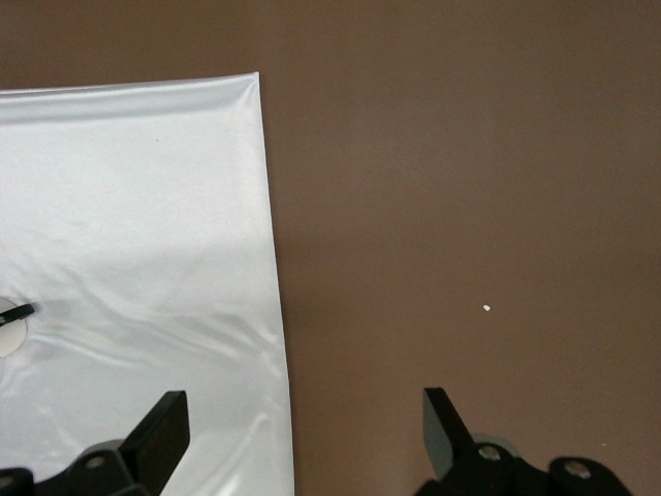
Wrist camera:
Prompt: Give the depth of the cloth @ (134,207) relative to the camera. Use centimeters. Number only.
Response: 56.3

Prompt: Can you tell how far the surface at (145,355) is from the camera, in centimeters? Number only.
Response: 59.1

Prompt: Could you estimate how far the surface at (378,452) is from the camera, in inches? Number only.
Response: 24.4

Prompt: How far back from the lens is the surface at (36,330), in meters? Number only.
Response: 0.583

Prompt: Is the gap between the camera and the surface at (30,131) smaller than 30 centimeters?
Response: nope

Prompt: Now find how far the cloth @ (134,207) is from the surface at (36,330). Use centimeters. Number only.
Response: 23.8

